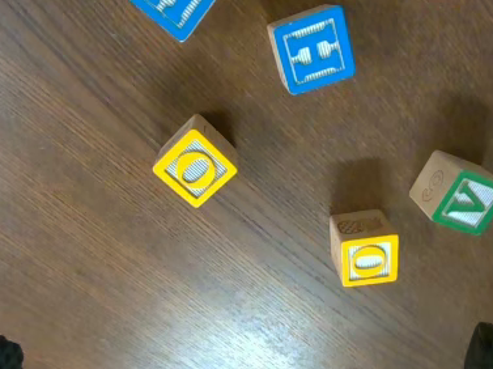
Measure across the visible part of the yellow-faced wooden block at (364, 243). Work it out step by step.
Physical span ≈ 4.1 cm
Edge pixels: (362, 211), (368, 284)
Span in pixels = sqrt((368 - 362)^2 + (284 - 211)^2) = 73 px
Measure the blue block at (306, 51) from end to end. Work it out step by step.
Physical span ≈ 3.1 cm
Edge pixels: (277, 61), (348, 38)
Span in pixels = sqrt((348 - 277)^2 + (61 - 38)^2) = 75 px
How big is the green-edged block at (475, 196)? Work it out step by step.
Physical span ≈ 3.0 cm
Edge pixels: (455, 228), (488, 178)
Span in pixels = sqrt((488 - 455)^2 + (228 - 178)^2) = 60 px
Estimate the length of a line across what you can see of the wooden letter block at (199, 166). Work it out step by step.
Physical span ≈ 3.4 cm
Edge pixels: (171, 138), (220, 187)
Span in pixels = sqrt((220 - 171)^2 + (187 - 138)^2) = 69 px
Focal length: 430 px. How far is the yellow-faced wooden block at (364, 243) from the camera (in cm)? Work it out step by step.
Distance from the camera = focal length * physical span / span in pixels = 430 * 4.1 / 73 = 24.2 cm
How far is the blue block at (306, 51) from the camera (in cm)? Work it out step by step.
Distance from the camera = focal length * physical span / span in pixels = 430 * 3.1 / 75 = 17.8 cm
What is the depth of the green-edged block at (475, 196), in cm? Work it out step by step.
Distance from the camera = focal length * physical span / span in pixels = 430 * 3.0 / 60 = 21.5 cm
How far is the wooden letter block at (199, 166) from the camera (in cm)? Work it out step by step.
Distance from the camera = focal length * physical span / span in pixels = 430 * 3.4 / 69 = 21.2 cm
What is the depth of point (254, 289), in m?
0.27
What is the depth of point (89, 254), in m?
0.26
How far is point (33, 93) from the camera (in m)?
0.22
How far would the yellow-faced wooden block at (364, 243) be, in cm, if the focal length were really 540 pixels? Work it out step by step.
Distance from the camera = focal length * physical span / span in pixels = 540 * 4.1 / 73 = 30.3 cm
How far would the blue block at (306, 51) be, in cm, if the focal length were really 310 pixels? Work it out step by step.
Distance from the camera = focal length * physical span / span in pixels = 310 * 3.1 / 75 = 12.8 cm
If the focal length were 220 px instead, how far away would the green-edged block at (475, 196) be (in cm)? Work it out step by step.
Distance from the camera = focal length * physical span / span in pixels = 220 * 3.0 / 60 = 11.0 cm
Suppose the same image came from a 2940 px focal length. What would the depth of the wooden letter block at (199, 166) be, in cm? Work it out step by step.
Distance from the camera = focal length * physical span / span in pixels = 2940 * 3.4 / 69 = 144.9 cm
